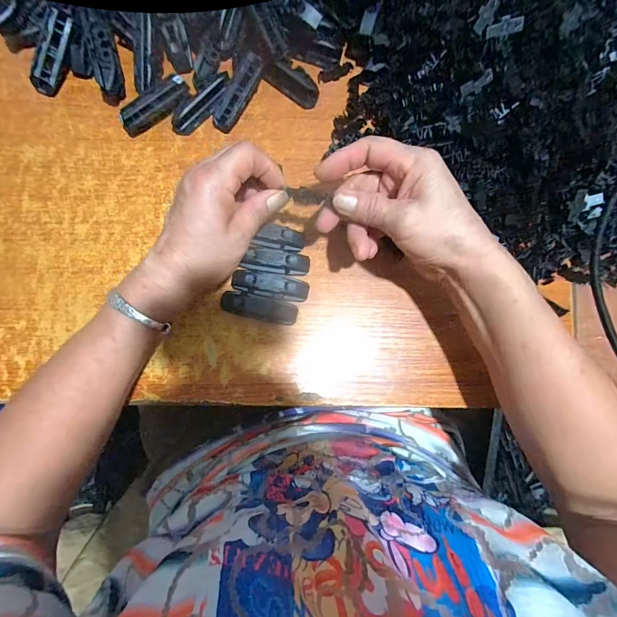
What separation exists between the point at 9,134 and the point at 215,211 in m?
0.270

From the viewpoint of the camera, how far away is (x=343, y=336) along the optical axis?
0.342m

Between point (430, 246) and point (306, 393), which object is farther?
point (306, 393)

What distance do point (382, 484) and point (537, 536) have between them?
98 mm

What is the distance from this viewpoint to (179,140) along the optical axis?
34.5 centimetres

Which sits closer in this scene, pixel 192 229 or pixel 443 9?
pixel 192 229

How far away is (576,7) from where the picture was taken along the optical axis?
0.905 feet

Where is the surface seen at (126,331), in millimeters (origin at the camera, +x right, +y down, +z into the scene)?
(-130, 17, 235)

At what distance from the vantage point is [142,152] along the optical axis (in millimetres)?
342

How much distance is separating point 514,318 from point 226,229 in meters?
0.216

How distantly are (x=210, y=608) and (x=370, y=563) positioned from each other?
90 mm

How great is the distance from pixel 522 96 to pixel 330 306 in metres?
0.225

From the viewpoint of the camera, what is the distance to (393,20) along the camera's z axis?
0.328 metres

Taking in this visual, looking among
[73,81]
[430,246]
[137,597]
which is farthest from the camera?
[73,81]

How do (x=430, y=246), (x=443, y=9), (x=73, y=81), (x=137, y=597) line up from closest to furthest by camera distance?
1. (x=137, y=597)
2. (x=430, y=246)
3. (x=443, y=9)
4. (x=73, y=81)

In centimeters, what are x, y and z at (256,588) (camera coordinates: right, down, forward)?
(-2.9, 15.6, 18.2)

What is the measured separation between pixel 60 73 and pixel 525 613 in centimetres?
54.7

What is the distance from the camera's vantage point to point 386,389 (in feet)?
1.113

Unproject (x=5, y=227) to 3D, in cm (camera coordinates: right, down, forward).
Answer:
(-30.0, -8.0, 32.1)

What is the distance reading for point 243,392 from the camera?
324 mm

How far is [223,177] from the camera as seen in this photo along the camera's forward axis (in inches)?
9.52

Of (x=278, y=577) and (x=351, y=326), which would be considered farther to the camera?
(x=351, y=326)

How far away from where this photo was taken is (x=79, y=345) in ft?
0.768
